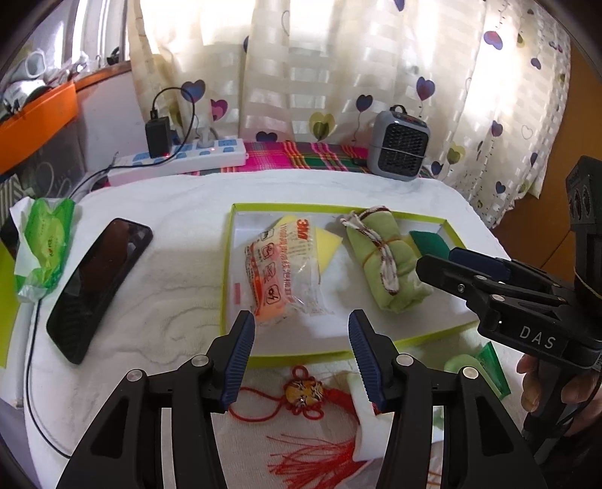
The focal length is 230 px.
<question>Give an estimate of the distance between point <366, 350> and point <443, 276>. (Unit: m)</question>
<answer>0.075 m</answer>
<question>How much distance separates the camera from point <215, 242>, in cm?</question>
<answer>23.0 cm</answer>
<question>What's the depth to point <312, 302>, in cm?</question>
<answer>16.4 cm</answer>
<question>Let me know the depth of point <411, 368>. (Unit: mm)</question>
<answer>68 mm</answer>
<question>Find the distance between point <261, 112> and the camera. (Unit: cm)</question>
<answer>38.9 cm</answer>
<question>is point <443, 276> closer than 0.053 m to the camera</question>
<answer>no</answer>
